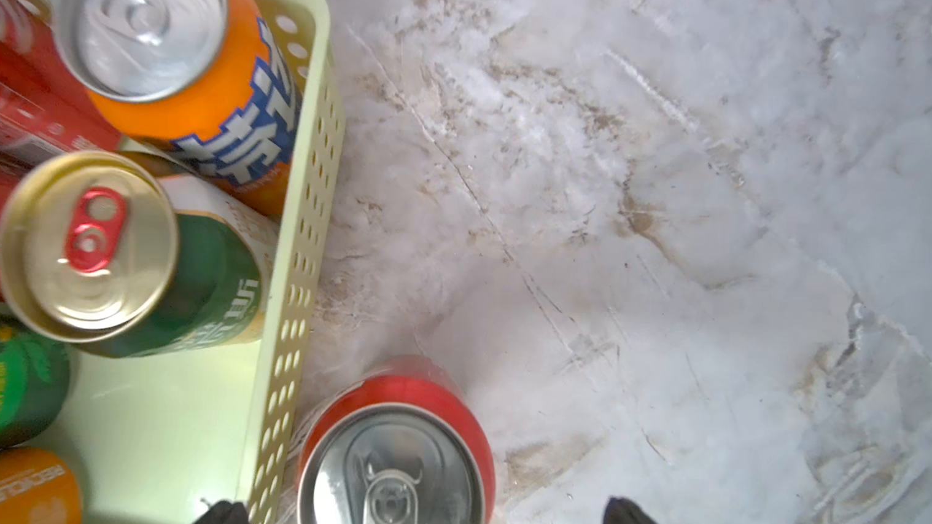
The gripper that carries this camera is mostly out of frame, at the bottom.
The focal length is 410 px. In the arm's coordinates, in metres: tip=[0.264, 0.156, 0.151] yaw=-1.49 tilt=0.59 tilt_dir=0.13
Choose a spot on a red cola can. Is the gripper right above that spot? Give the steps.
Red cola can: pixel (399, 467)
Where the gripper would land: (431, 480)
Error right in the image ~ -0.010 m
Error up in the image ~ 0.004 m
Image right, in the arm's axes = (cos(yaw), sin(yaw)) = (cos(-1.49), sin(-1.49)) = (0.081, -0.997)
Image up, in the arm's axes = (-sin(yaw), cos(yaw)) = (0.997, 0.081)
Move = error right * image right + error up * image up = -0.010 * (0.081, -0.997) + 0.004 * (0.997, 0.081) = (0.003, 0.010) m
New position = tip + move = (0.264, 0.156) + (0.003, 0.010) = (0.267, 0.166) m
Length of the move = sqrt(0.003**2 + 0.010**2) = 0.010 m
Lined up (within 0.02 m)? 0.010 < 0.02, so yes
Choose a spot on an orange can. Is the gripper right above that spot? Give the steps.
Orange can: pixel (166, 40)
Where the gripper would land: (431, 480)
Error right in the image ~ -0.084 m
Error up in the image ~ 0.125 m
Image right, in the arm's axes = (cos(yaw), sin(yaw)) = (cos(-1.49), sin(-1.49)) = (0.081, -0.997)
Image up, in the arm's axes = (-sin(yaw), cos(yaw)) = (0.997, 0.081)
Move = error right * image right + error up * image up = -0.084 * (0.081, -0.997) + 0.125 * (0.997, 0.081) = (0.118, 0.094) m
New position = tip + move = (0.264, 0.156) + (0.118, 0.094) = (0.382, 0.250) m
Length of the move = sqrt(0.118**2 + 0.094**2) = 0.151 m
Lined up (within 0.02 m)? 0.151 >= 0.02, so no
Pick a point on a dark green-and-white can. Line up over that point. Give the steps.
Dark green-and-white can: pixel (137, 258)
Where the gripper would land: (431, 480)
Error right in the image ~ -0.088 m
Error up in the image ~ 0.060 m
Image right, in the arm's axes = (cos(yaw), sin(yaw)) = (cos(-1.49), sin(-1.49)) = (0.081, -0.997)
Image up, in the arm's axes = (-sin(yaw), cos(yaw)) = (0.997, 0.081)
Move = error right * image right + error up * image up = -0.088 * (0.081, -0.997) + 0.060 * (0.997, 0.081) = (0.053, 0.093) m
New position = tip + move = (0.264, 0.156) + (0.053, 0.093) = (0.317, 0.249) m
Length of the move = sqrt(0.053**2 + 0.093**2) = 0.107 m
Lined up to begin with (within 0.02 m)? 0.107 >= 0.02, so no
